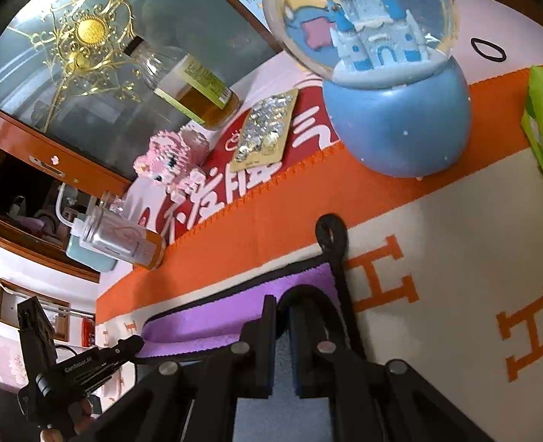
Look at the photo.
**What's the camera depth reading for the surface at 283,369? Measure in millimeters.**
About 127 mm from the camera.

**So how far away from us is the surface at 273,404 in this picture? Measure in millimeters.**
The surface at 273,404 sits about 120 mm away.

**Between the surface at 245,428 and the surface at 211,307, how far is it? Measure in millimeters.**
approx 109 mm

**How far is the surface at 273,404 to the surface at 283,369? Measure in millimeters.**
Around 29 mm, point to point.

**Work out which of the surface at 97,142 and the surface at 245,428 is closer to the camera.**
The surface at 245,428, it seems.

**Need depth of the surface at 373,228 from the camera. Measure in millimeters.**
Close to 140 mm.

